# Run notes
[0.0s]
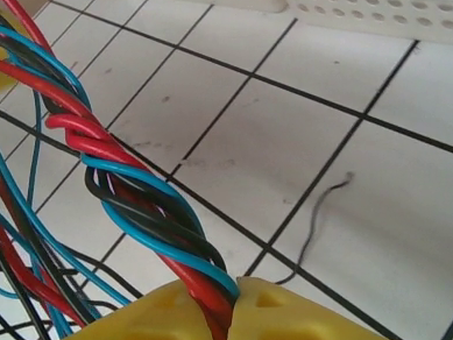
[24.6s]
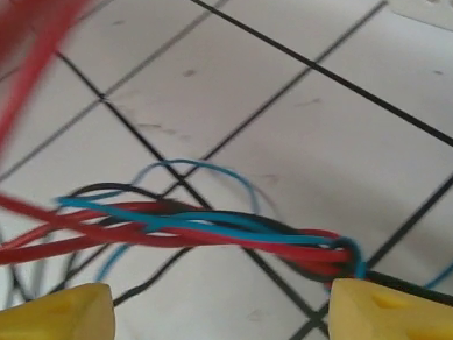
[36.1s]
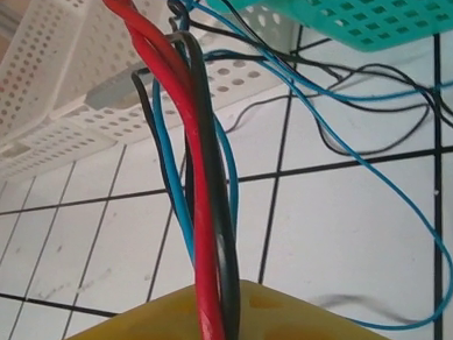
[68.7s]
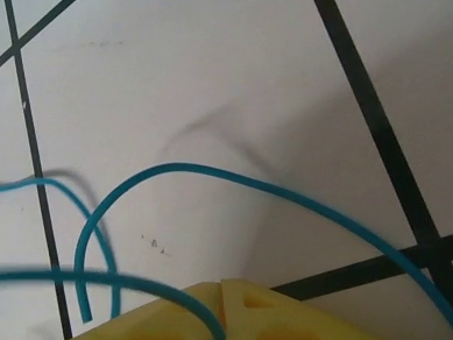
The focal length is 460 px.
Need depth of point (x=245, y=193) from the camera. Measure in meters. ~0.101 metres
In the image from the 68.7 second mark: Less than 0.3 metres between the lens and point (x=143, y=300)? Yes
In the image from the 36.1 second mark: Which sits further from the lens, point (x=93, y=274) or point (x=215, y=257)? Point (x=93, y=274)
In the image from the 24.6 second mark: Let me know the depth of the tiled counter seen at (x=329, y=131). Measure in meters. ~0.235 metres
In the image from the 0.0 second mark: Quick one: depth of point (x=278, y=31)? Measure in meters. ~0.359 metres
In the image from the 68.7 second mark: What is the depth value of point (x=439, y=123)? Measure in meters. ~0.081 metres
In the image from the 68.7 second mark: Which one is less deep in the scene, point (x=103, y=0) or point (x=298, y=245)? Point (x=298, y=245)
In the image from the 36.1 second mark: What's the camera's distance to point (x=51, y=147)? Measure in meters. ~0.483 metres
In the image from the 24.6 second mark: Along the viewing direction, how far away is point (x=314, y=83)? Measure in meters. ~0.255 metres
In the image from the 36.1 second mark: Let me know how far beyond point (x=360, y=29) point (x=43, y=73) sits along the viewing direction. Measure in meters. ~0.429 metres
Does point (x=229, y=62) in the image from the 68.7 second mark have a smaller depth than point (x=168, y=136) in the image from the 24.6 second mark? Yes
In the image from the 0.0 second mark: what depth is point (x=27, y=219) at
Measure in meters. ~0.119 metres
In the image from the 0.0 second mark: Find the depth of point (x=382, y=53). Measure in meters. ~0.302 metres
